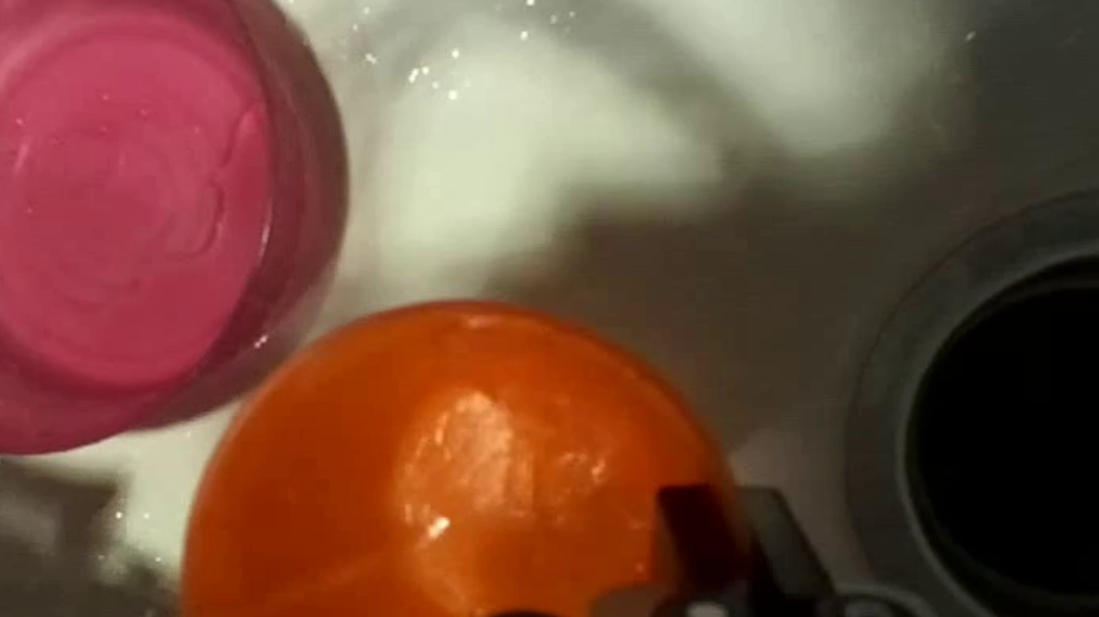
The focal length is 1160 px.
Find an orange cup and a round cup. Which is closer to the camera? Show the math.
Orange cup: at (448, 459), depth ≈ 20.5 cm
Round cup: at (60, 198), depth ≈ 29.2 cm
Depths: 20.5 < 29.2
Answer: orange cup
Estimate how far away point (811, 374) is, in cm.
26.3
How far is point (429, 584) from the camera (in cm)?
20.8
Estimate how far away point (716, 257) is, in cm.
26.5
